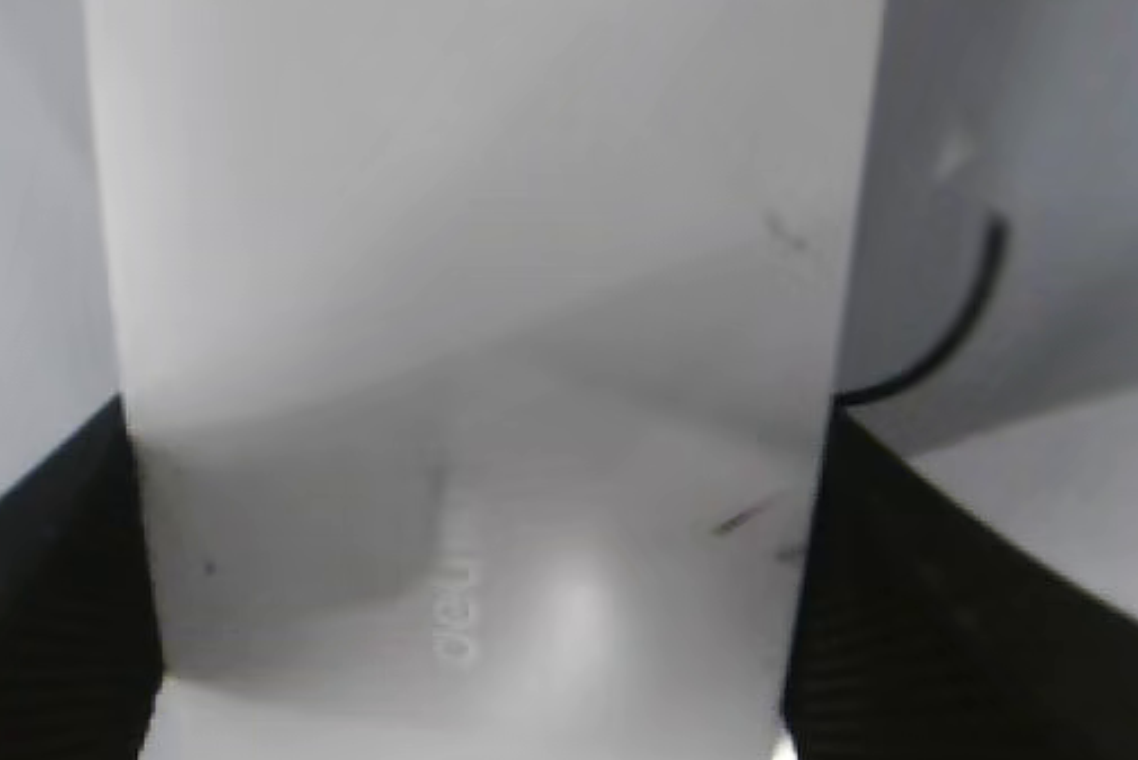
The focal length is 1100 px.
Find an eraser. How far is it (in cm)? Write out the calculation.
Position in the image: (478, 242)
Edges: (111, 284), (846, 284)
Apparent size = 846 - 111 = 735 px
Actual size ≈ 6.0 cm
Distance from the camera = focal length * actual size / apparent size = 1100 * 6.0 / 735 = 9.0 cm
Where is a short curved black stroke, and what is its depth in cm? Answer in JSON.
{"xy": [952, 341], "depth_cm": 12.0}
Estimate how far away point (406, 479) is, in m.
0.097
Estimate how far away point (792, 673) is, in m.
0.104
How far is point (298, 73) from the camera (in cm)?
8.6
